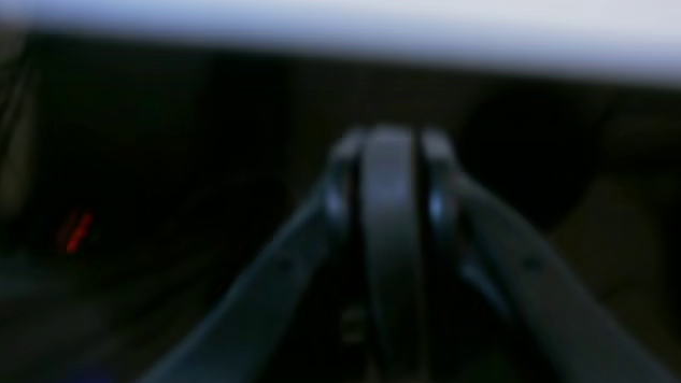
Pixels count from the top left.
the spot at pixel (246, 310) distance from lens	0.077 m.
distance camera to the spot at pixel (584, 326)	0.067 m.
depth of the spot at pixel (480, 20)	0.203 m.
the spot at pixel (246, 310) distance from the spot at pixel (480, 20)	0.158 m.
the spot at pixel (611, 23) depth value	0.201 m.
